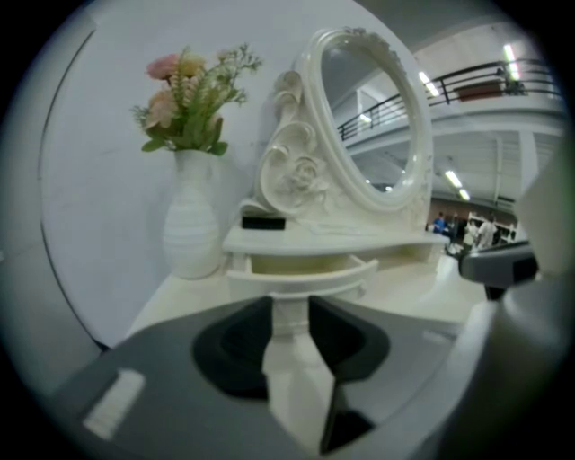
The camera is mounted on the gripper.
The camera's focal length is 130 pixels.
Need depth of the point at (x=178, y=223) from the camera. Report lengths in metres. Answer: The camera is 0.165m from the point at (x=178, y=223).
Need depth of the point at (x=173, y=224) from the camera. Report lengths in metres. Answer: The camera is 0.164m from the point at (x=173, y=224).
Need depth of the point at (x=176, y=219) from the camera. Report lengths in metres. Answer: The camera is 0.165m from the point at (x=176, y=219).
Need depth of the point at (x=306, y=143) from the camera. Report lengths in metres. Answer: The camera is 0.238m from the point at (x=306, y=143).
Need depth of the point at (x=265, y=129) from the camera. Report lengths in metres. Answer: The camera is 0.249m from the point at (x=265, y=129).
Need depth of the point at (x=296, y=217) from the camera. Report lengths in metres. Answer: The camera is 0.269m from the point at (x=296, y=217).
